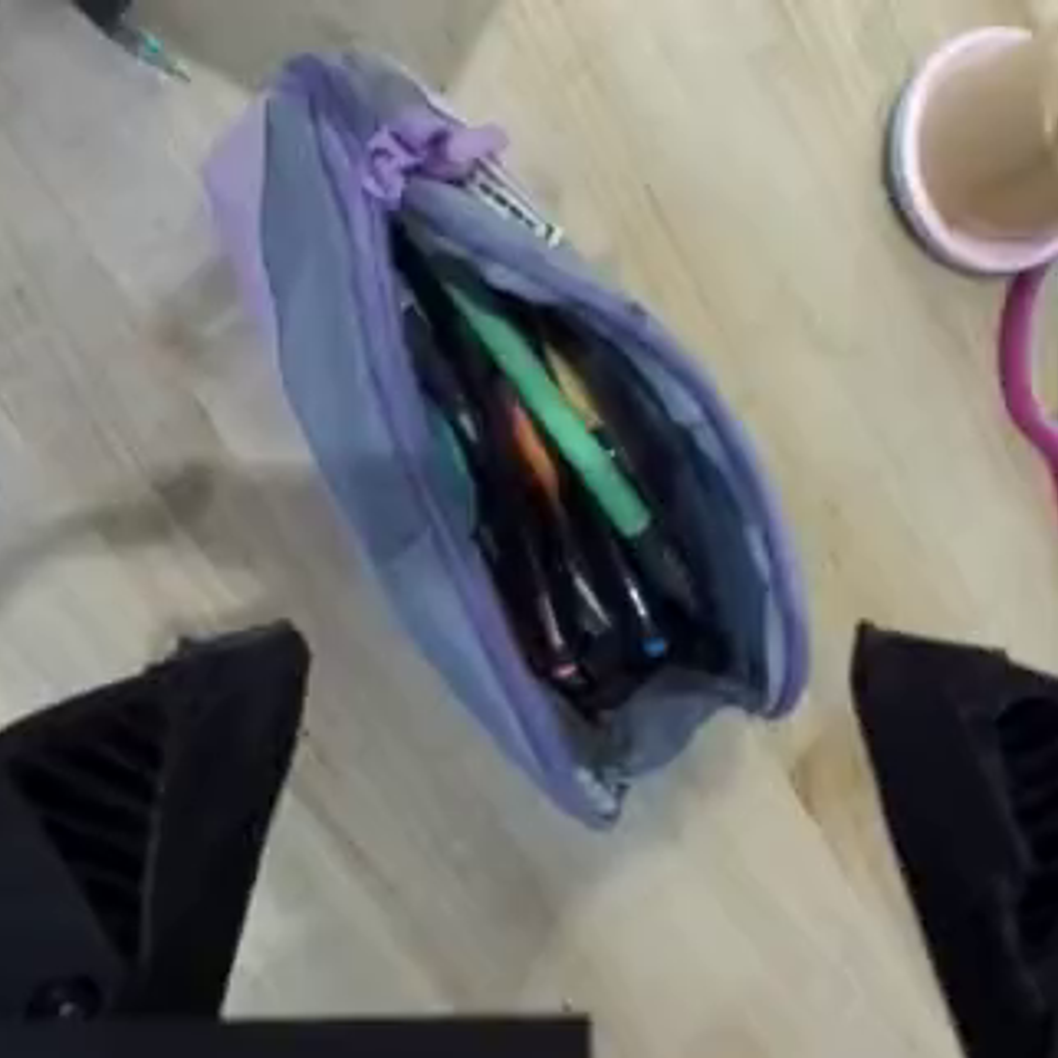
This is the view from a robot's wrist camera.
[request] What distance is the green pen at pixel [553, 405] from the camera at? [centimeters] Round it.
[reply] 34 centimeters
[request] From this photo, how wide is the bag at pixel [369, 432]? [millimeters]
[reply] 93 millimeters
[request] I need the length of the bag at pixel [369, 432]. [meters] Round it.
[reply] 0.21 meters
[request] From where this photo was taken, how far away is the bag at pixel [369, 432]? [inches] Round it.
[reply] 11 inches
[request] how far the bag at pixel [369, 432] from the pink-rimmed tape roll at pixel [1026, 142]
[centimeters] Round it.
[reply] 22 centimeters
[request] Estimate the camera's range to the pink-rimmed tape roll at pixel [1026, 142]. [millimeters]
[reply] 354 millimeters
